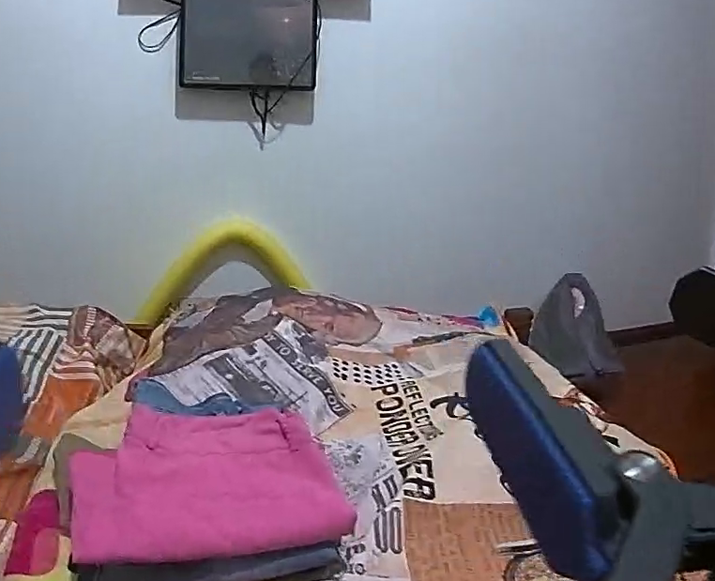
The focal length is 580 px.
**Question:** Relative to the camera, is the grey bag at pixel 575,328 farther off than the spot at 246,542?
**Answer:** Yes

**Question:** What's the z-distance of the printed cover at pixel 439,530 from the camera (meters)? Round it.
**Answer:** About 0.57 m

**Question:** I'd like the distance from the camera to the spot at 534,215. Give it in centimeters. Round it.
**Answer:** About 198 cm

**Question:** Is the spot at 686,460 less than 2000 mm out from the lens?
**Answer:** Yes

